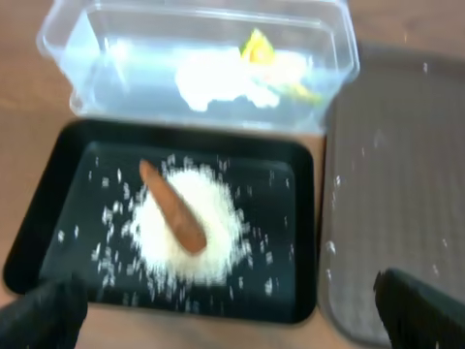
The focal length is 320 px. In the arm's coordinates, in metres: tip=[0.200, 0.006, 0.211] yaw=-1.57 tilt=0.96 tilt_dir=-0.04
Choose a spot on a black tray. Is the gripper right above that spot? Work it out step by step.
Black tray: at (101, 146)
Going straight down, the gripper lands at: (210, 325)
Gap right in the image ≈ -0.136 m
Gap up in the image ≈ 0.187 m
Image right, in the arm's axes = (cos(yaw), sin(yaw)) = (cos(-1.57), sin(-1.57)) = (0.001, -1.000)
Image up, in the arm's axes = (-sin(yaw), cos(yaw)) = (1.000, 0.001)
Move = gap right · image right + gap up · image up = -0.136 · (0.001, -1.000) + 0.187 · (1.000, 0.001) = (0.187, 0.136) m
Target = tip + move = (0.200, 0.006) + (0.187, 0.136) = (0.387, 0.142) m
Length of the move = √(0.187² + 0.136²) = 0.231 m
Lined up (within 0.02 m)? 0.231 ≥ 0.02, so no
